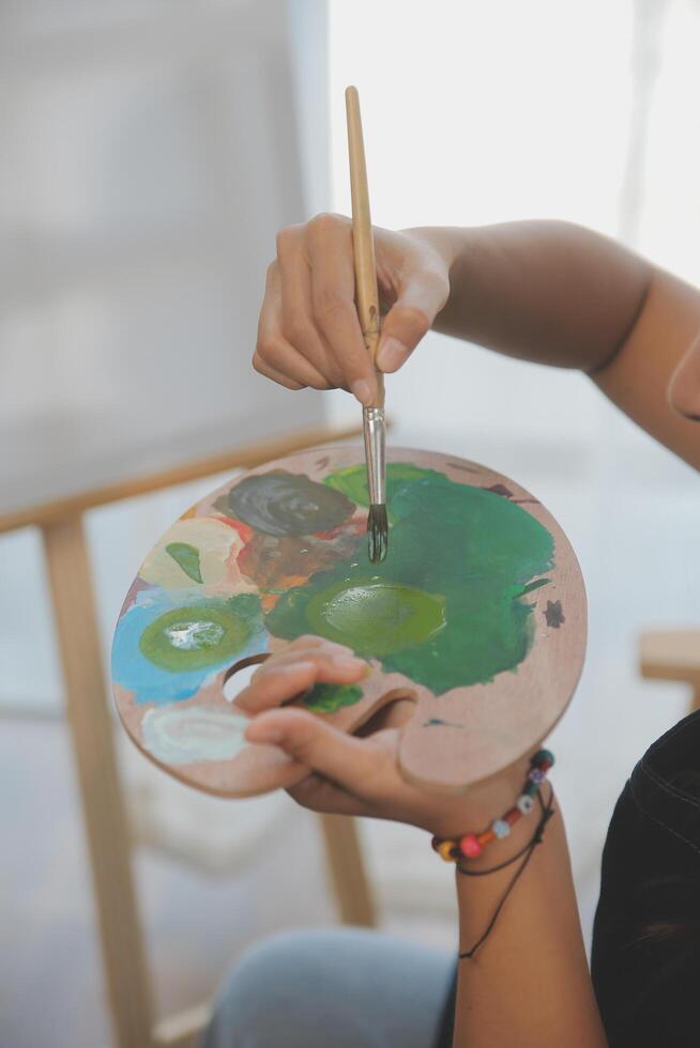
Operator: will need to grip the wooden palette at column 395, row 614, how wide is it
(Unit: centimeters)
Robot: 23.1 centimeters or so.
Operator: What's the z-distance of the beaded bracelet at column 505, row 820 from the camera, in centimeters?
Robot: Depth: 67.9 centimeters.
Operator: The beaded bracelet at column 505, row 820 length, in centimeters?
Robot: 6.6 centimeters.
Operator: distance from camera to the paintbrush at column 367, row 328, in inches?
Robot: Around 29.1 inches.
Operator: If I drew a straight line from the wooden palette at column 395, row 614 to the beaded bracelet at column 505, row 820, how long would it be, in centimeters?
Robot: My estimate is 11.6 centimeters.
